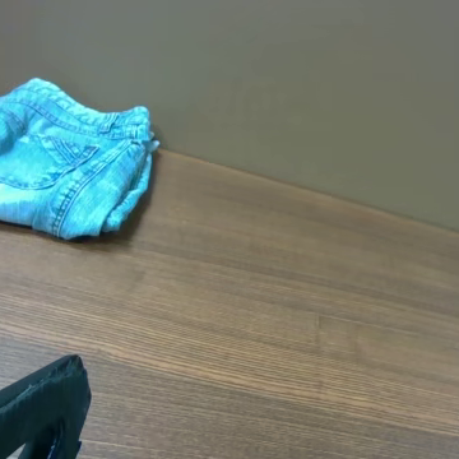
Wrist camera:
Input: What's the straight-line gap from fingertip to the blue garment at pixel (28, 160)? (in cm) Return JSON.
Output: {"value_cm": 43.4}
